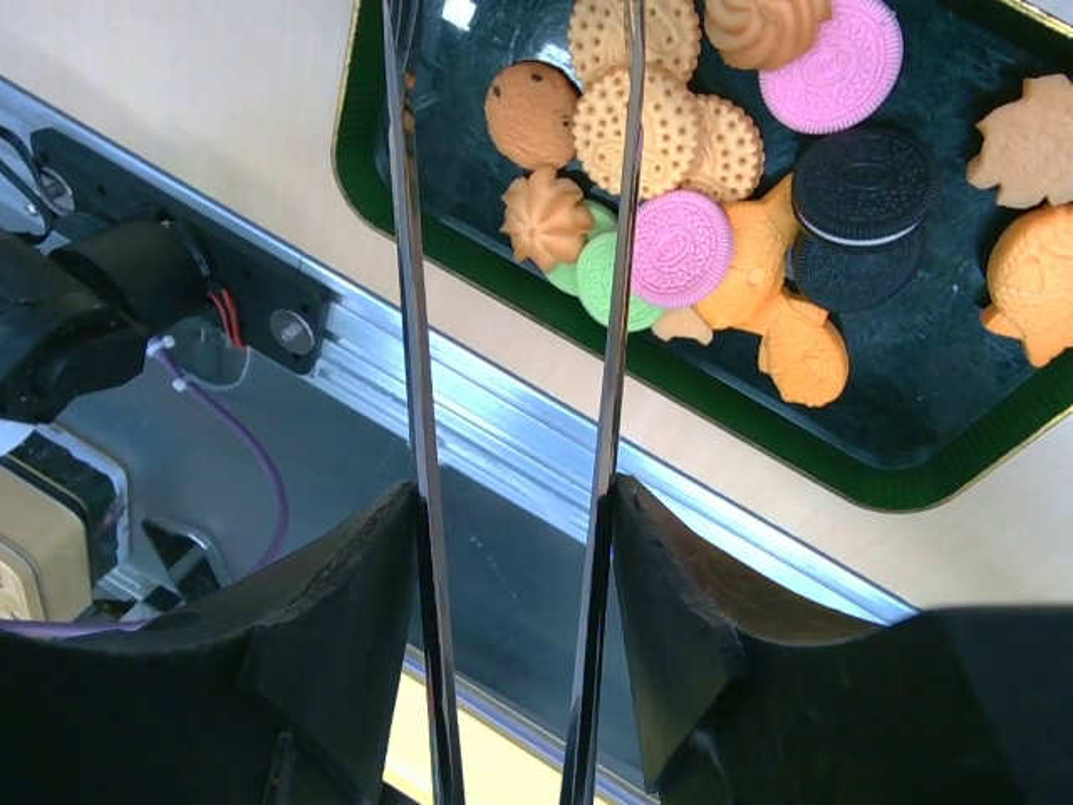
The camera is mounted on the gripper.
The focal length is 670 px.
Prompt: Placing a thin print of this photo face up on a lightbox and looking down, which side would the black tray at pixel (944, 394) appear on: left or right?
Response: Right

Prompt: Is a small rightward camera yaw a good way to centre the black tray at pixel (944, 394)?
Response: Yes

